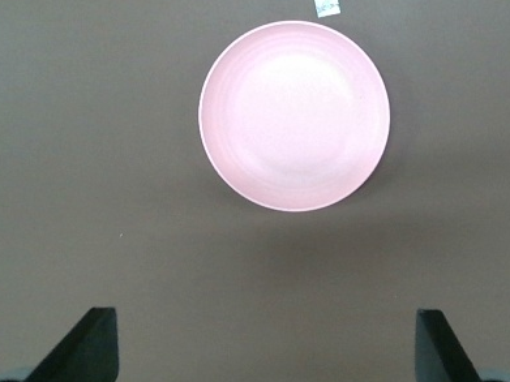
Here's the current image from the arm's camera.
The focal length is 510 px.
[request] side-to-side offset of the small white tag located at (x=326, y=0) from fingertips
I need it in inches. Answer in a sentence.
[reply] Compared with the fingertips, the small white tag located at (x=326, y=0) sits off to the side by 1.5 in to the right.
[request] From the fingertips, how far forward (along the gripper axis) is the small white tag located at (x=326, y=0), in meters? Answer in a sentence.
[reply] Along where the gripper points, the separation between its tips and the small white tag located at (x=326, y=0) is 0.382 m.
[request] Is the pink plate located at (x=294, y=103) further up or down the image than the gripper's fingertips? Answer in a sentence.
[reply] In the image, the pink plate located at (x=294, y=103) appears further up.
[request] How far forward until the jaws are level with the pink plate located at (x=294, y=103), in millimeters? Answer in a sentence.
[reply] Along where the gripper points, the separation between its tips and the pink plate located at (x=294, y=103) is 379 mm.
